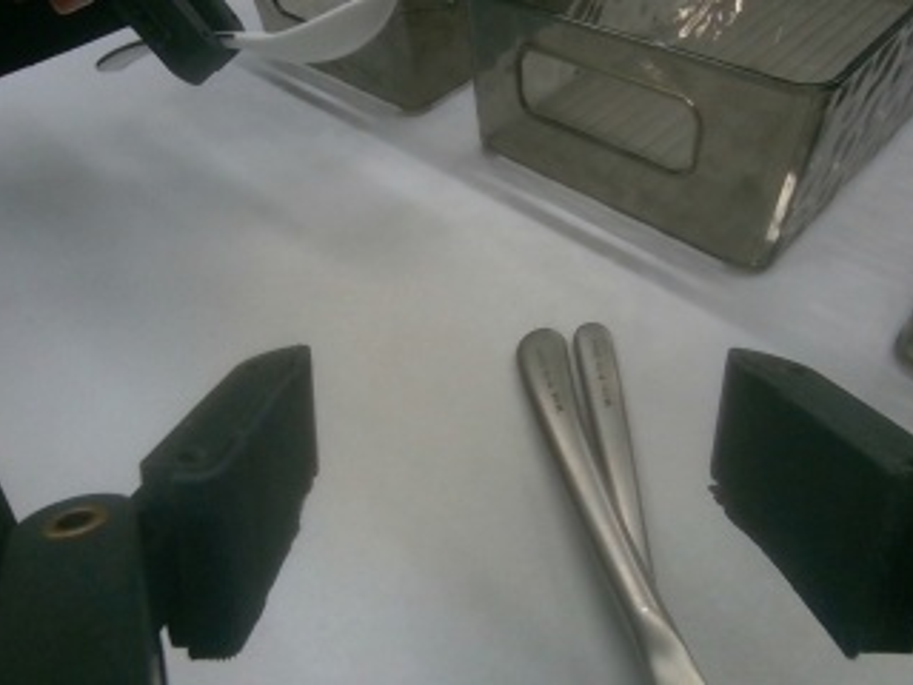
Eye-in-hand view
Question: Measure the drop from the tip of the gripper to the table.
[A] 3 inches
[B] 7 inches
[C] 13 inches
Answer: [A] 3 inches

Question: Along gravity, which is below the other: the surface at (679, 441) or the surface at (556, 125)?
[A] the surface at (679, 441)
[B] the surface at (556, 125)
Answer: [A] the surface at (679, 441)

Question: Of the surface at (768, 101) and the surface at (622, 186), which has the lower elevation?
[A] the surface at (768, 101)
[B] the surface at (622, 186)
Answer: [B] the surface at (622, 186)

